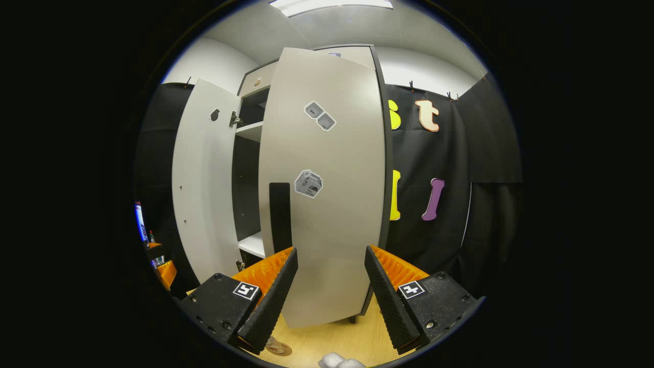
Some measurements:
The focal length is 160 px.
Operator: Please tell me the depth of the surface at (363, 129) as seen from the camera. In mm, please.
Robot: Its depth is about 274 mm.
Operator: I want to know how far the surface at (352, 198) is from the camera. In mm, please.
Robot: I'd estimate 290 mm.
Operator: Which of the surface at (425, 178) and the surface at (329, 168) is at the front, depth-wise?
Robot: Looks like the surface at (329, 168).
